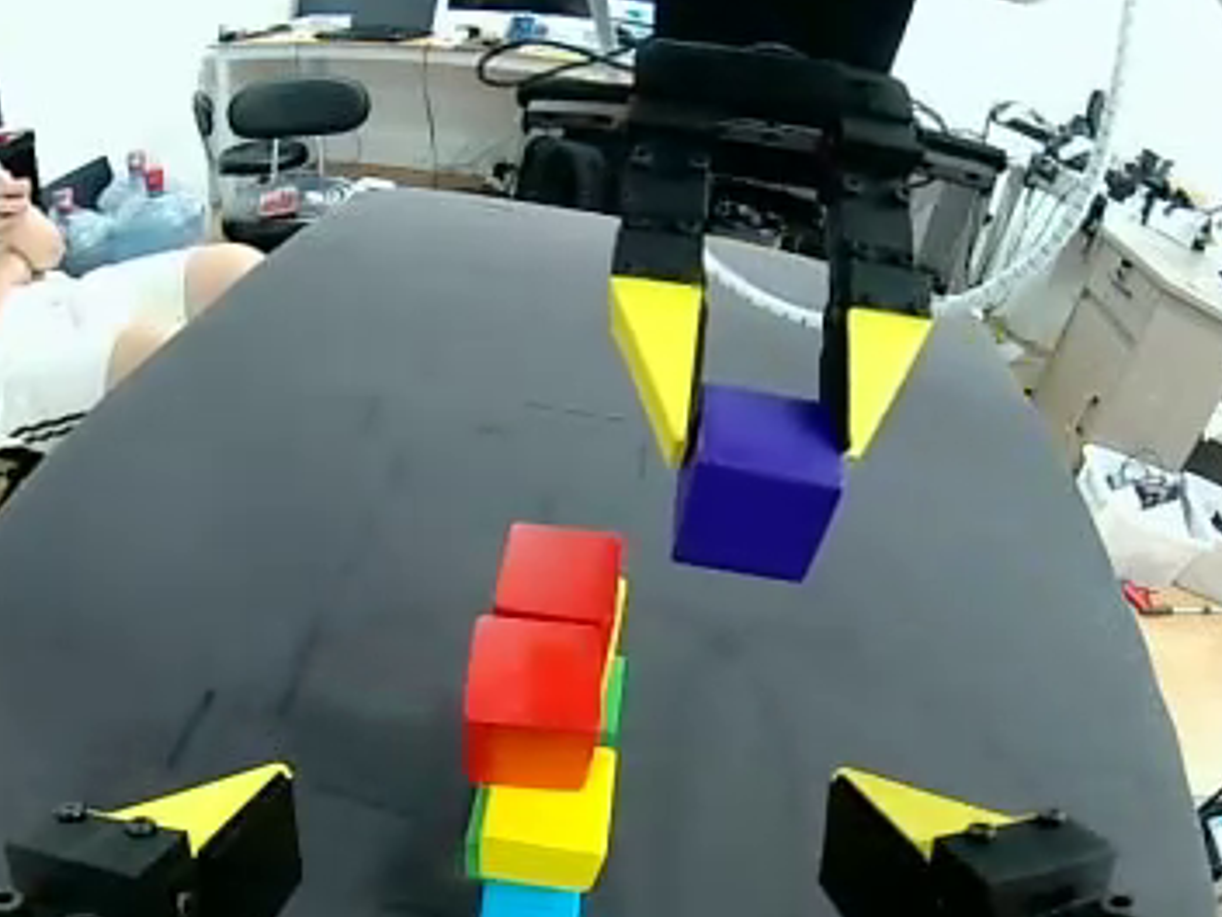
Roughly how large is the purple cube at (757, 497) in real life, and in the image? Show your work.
Real size ≈ 3.8 cm
Edges: (746, 570), (774, 399)
Size in pixels = √((774 - 746)² + (570 - 399)²) = 173 px
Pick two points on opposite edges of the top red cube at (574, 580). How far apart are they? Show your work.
Real size ≈ 3.0 cm
Edges: (502, 559), (615, 592)
Size in pixels = √((615 - 502)² + (592 - 559)²) = 118 px
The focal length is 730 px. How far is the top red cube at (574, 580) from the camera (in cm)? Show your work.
Distance from the camera = focal length × real size / size in pixels = 730 × 3.0 / 118 = 18.6 cm
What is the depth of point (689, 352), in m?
0.152
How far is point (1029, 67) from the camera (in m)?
2.079
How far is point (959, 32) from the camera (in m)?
2.101
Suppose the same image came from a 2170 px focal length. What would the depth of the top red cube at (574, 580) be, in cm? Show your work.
Distance from the camera = focal length × real size / size in pixels = 2170 × 3.0 / 118 = 55.2 cm
